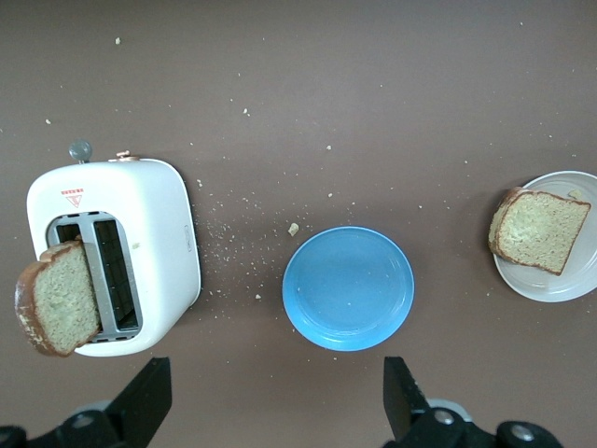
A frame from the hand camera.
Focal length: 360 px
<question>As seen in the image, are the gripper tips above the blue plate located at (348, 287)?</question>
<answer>No.</answer>
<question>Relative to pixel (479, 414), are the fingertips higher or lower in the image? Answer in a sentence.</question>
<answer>In the image, the fingertips appear higher than pixel (479, 414).</answer>
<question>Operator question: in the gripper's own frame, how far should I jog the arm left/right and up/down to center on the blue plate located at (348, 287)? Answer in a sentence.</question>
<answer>The gripper should go 8.2 cm to the right and 6.5 cm down.</answer>
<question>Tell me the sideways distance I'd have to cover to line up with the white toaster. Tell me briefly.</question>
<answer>Estimate: 15.5 cm to the left.</answer>
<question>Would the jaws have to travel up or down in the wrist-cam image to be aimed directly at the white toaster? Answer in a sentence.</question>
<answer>The gripper should go up.</answer>
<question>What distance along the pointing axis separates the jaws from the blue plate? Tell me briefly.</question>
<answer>39.3 cm in the pointing direction.</answer>
